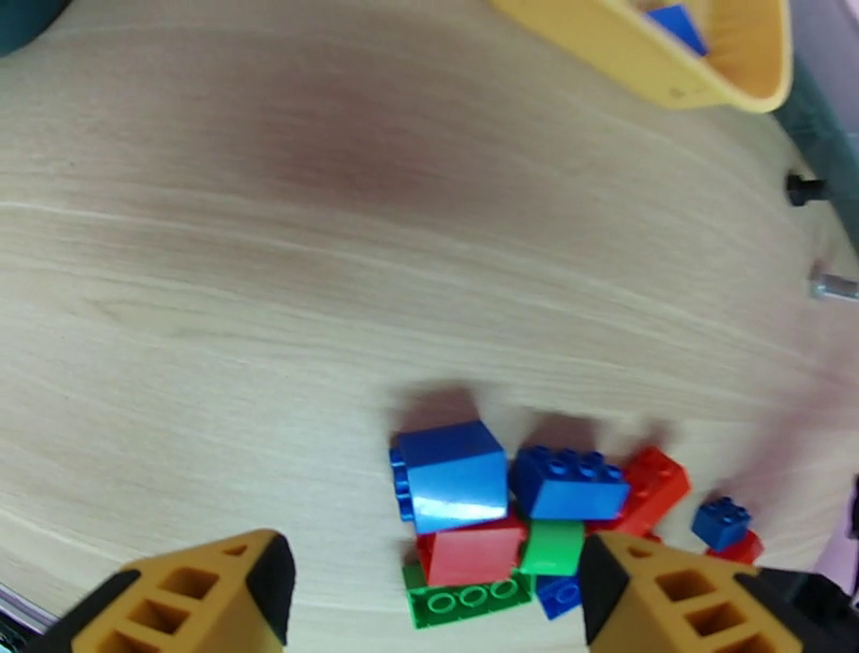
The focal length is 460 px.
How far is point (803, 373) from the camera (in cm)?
24.9
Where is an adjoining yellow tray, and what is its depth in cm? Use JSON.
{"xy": [746, 69], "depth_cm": 14.6}
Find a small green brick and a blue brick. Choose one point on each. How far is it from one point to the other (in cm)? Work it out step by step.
Small green brick: at (436, 606), depth ~ 19.2 cm
Blue brick: at (451, 467), depth ~ 16.4 cm
Gap across the image ~ 8.4 cm
Depth gap = 19.2 - 16.4 = 2.8 cm
Total distance = sqrt(gap across the image**2 + depth gap**2) = sqrt(8.4**2 + 2.8**2) = 8.9 cm
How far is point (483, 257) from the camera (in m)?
0.182
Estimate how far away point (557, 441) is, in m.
0.208
